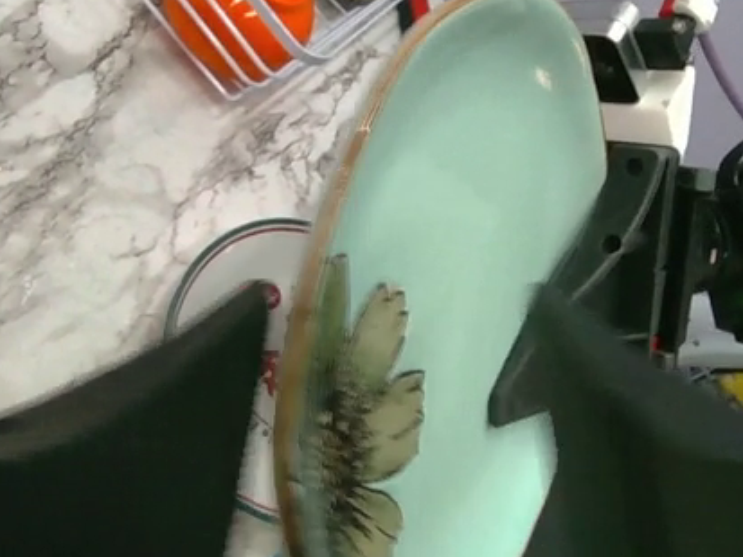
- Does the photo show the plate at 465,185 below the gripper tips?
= no
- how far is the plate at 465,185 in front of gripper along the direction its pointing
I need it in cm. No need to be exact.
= 6
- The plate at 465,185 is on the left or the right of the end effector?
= right
